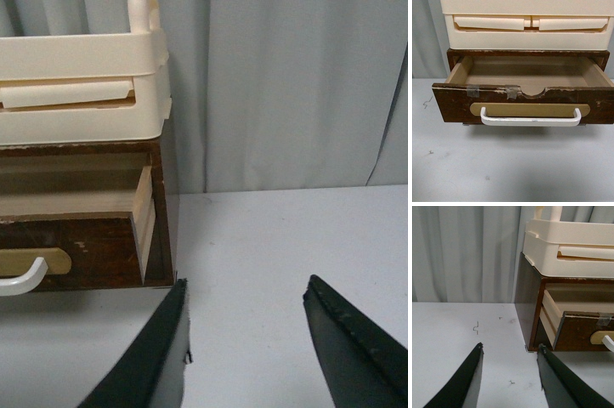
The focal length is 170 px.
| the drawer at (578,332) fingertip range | 0.216 metres |
